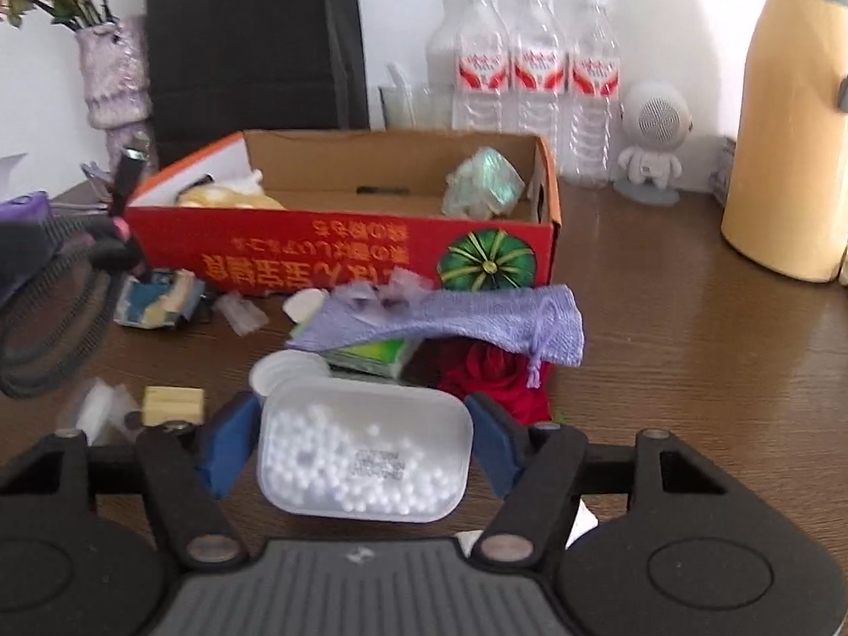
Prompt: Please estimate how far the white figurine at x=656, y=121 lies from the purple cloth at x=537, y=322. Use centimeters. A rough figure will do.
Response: 36 cm

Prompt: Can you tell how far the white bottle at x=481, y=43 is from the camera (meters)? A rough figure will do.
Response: 0.48 m

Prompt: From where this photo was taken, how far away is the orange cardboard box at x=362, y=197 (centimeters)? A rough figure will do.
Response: 50 cm

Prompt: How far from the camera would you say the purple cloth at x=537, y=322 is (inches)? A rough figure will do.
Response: 9 in

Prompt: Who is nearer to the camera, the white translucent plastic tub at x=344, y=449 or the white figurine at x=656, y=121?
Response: The white translucent plastic tub

